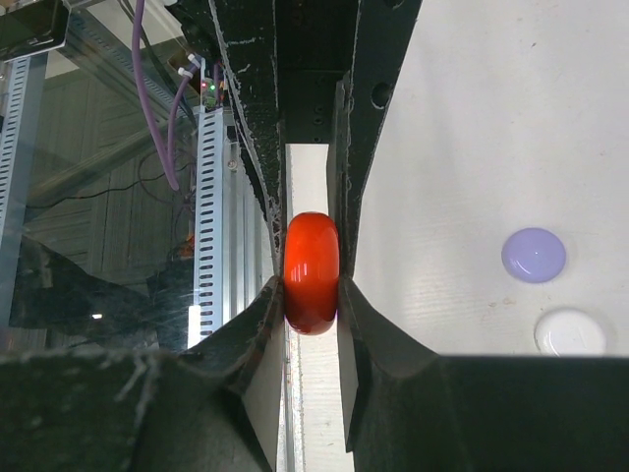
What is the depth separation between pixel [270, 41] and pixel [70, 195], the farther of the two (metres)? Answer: approximately 0.425 m
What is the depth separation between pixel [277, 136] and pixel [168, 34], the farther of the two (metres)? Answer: approximately 0.428 m
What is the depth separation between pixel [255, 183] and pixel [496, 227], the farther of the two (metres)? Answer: approximately 0.167 m
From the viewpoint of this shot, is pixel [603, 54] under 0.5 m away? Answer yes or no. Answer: yes
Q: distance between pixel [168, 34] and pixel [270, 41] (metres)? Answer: approximately 0.548 m
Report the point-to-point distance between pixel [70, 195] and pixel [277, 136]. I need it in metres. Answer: approximately 0.533 m
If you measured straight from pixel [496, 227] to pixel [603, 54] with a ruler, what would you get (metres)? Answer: approximately 0.200 m
